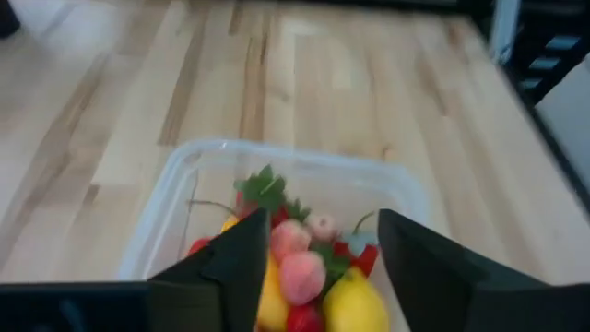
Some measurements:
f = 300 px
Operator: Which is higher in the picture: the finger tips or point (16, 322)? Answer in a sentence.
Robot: The finger tips are higher in the picture.
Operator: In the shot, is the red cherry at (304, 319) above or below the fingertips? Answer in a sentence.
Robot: The red cherry at (304, 319) appears below the fingertips in the shot.
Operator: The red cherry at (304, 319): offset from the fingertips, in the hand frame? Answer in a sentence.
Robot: Expressed in the hand's own frame, the displacement to the red cherry at (304, 319) is 0.6 cm to the left, 8.1 cm down and 3.2 cm forward.
